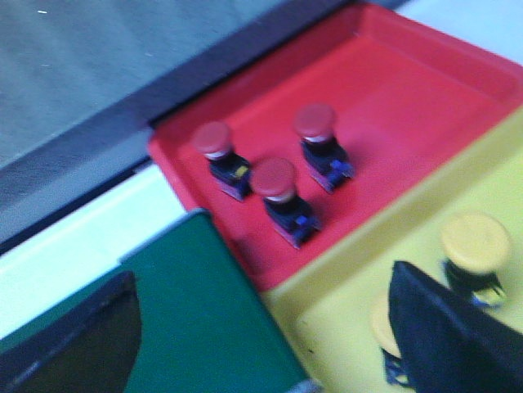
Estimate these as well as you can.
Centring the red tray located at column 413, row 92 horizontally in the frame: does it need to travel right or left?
left

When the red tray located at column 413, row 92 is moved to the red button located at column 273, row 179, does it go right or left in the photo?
left

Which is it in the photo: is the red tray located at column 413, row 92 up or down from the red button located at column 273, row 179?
up

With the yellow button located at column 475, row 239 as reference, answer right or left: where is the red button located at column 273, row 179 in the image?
left

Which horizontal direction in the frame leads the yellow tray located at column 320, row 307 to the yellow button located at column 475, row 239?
right

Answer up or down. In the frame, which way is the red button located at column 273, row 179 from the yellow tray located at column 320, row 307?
up

